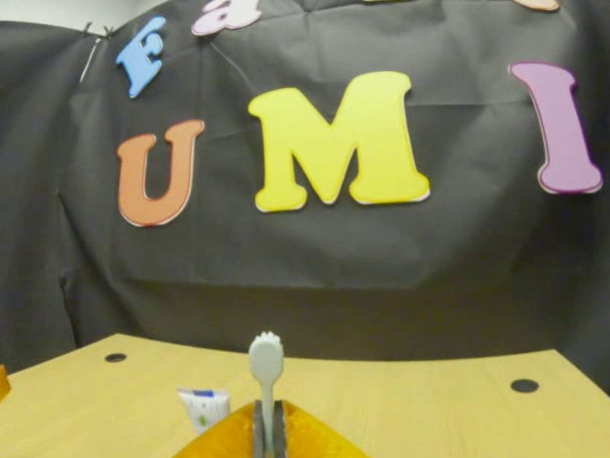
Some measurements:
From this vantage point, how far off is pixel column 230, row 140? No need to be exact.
29 inches.

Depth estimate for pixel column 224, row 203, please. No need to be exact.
28 inches.

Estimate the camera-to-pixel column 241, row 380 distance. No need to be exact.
21 inches.

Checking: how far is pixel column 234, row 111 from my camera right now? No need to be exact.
29 inches.

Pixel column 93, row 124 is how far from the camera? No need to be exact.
36 inches.

